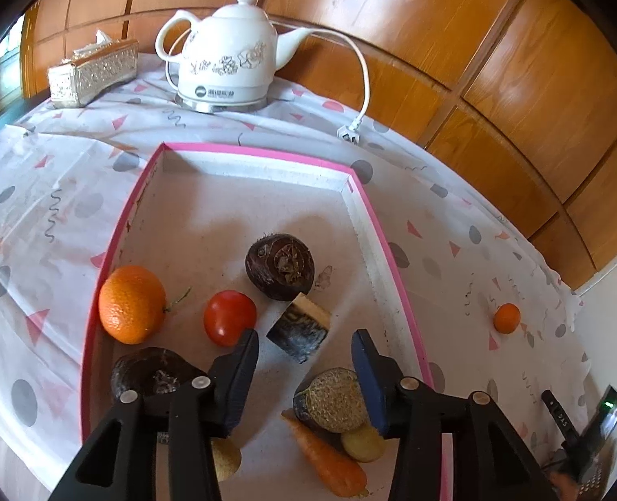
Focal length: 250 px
Where along the depth axis is the spot at (105, 157), counting from the camera? Answer in inches. Answer in JSON.
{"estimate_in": 7.1}
Say the depth of the spot at (239, 263). Answer in inches. Answer in JSON.
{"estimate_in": 6.4}
What's the z-distance of the spot at (346, 202) from the camera? Answer in inches. Answer in JSON.
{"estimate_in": 9.4}
how far between the spot at (120, 338) and the spot at (299, 430)
Answer in inches. Answer in JSON.
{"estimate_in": 4.0}
Is the spot at (383, 225) set back farther from the camera than the spot at (120, 338)? Answer in JSON.
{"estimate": true}
distance from camera to the spot at (467, 276)? Answer in inches. Answer in JSON.
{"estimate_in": 10.5}
